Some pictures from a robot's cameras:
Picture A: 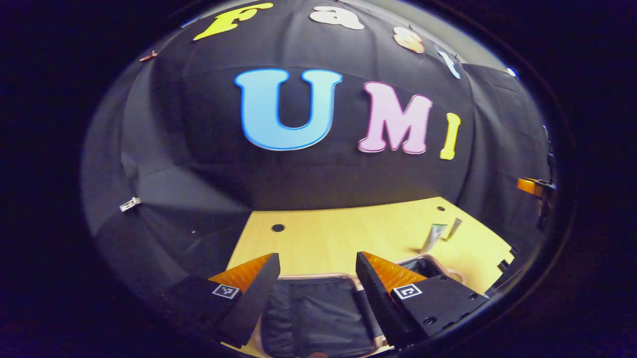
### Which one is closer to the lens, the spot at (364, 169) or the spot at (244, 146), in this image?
spot at (244, 146)

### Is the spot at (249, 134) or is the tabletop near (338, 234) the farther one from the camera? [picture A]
tabletop near (338, 234)

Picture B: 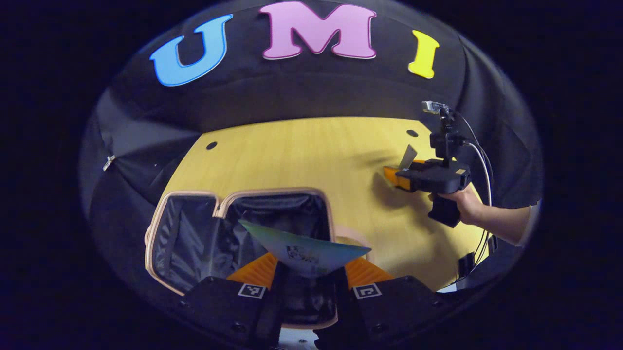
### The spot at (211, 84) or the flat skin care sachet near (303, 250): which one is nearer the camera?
flat skin care sachet near (303, 250)

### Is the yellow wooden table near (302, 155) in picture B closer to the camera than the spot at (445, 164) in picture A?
Yes.

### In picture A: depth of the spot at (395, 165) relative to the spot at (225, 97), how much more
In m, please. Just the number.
0.24

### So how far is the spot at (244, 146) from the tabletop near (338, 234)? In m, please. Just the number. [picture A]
0.48

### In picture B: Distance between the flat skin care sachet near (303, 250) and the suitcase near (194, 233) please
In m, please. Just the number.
0.31

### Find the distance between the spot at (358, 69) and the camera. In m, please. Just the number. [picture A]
0.40

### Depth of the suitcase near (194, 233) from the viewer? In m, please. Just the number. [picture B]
0.25

